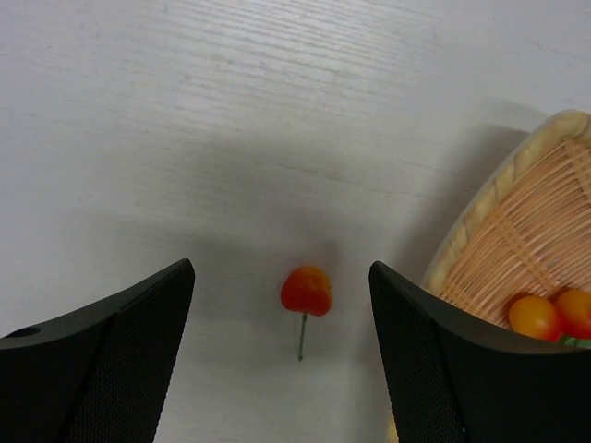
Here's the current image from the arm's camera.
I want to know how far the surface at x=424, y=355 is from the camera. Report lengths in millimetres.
85 mm.
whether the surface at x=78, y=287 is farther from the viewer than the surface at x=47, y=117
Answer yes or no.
Yes.
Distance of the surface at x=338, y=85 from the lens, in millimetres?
159 mm.
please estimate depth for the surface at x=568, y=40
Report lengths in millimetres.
158 mm.
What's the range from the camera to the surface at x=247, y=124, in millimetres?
162 mm.
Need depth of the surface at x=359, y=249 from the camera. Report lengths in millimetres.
185 mm.
